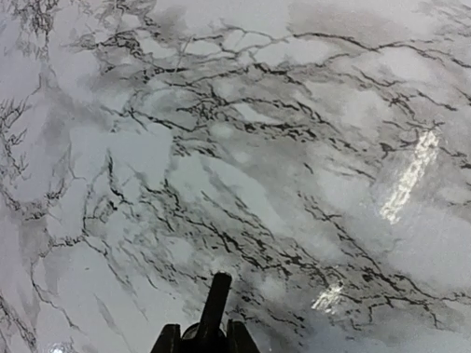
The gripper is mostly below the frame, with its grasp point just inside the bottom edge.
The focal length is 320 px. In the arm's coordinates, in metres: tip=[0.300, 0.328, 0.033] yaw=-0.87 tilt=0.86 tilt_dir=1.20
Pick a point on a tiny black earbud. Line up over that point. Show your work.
Tiny black earbud: pixel (213, 305)
Spot straight below the gripper: (204, 337)
Gap right in the image ≈ 0.004 m
Gap up in the image ≈ 0.011 m
Image right, in the arm's axes = (cos(yaw), sin(yaw)) = (cos(-0.87), sin(-0.87)) = (0.645, -0.764)
Image up, in the arm's axes = (-sin(yaw), cos(yaw)) = (0.764, 0.645)
Move = gap right × image right + gap up × image up = 0.004 × (0.645, -0.764) + 0.011 × (0.764, 0.645) = (0.011, 0.004) m
New position = tip + move = (0.300, 0.328) + (0.011, 0.004) = (0.311, 0.332) m
Length of the move = √(0.011² + 0.004²) = 0.012 m
Lined up before the move (within 0.02 m)? 0.012 < 0.02, so yes
